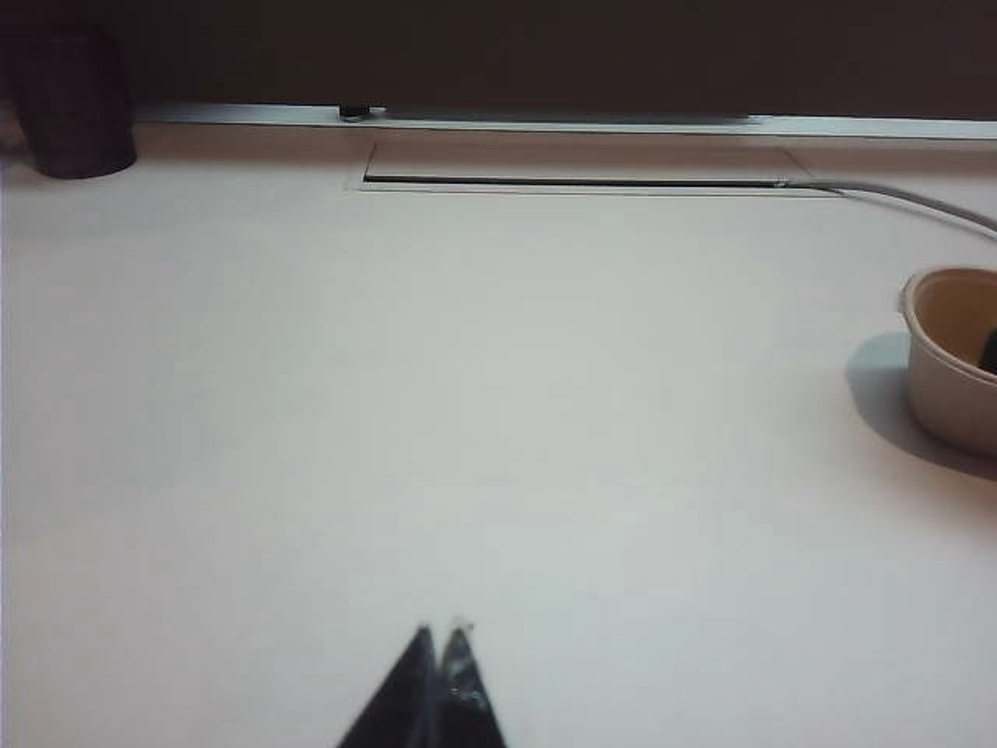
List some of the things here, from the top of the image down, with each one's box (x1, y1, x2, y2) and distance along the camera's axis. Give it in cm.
- black cup: [6, 25, 136, 179], 50.0 cm
- beige bowl: [900, 266, 997, 457], 35.3 cm

